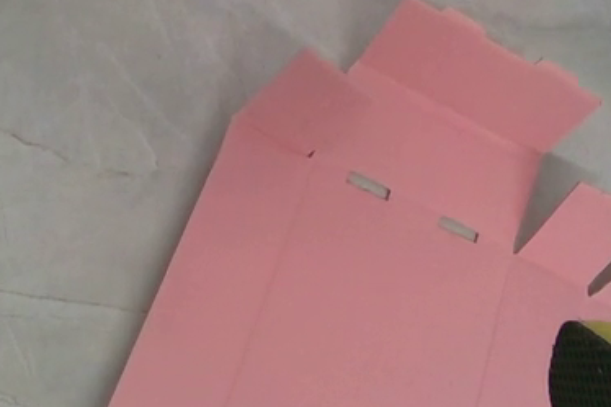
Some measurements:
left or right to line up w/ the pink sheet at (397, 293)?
right
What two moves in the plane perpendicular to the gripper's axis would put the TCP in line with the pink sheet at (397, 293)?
right: 5.8 cm, down: 10.7 cm
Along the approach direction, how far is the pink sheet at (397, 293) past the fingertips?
approx. 13.5 cm
